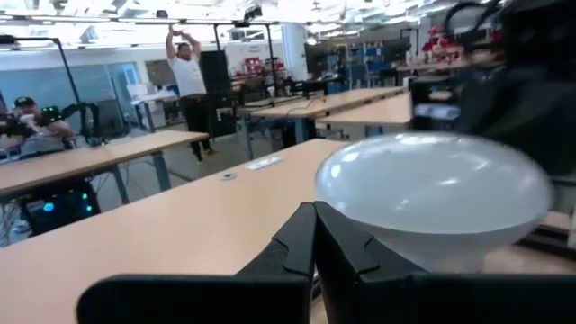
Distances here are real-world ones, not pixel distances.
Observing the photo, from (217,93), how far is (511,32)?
3.710 m

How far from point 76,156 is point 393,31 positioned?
15.689ft

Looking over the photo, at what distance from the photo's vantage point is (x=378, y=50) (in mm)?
4879

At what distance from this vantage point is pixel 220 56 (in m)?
3.650

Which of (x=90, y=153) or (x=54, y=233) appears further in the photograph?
(x=90, y=153)

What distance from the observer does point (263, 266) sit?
60 millimetres

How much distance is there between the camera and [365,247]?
6.9 centimetres

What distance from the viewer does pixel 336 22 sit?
5.207 meters

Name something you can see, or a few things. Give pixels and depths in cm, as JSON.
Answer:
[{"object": "globe", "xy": [432, 194], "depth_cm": 12.2}]

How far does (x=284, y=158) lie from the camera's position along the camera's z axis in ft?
4.433

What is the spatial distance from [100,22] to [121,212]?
4.843 metres

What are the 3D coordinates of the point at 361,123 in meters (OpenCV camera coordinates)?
(0.493, -0.280, 2.015)

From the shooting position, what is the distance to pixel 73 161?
209.6cm

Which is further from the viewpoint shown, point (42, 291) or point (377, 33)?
point (377, 33)

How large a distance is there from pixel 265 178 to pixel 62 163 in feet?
5.967

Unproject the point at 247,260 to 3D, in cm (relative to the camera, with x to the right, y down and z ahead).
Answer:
(-9.3, 21.0, 63.4)

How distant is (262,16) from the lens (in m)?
5.055

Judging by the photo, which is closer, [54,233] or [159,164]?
[54,233]
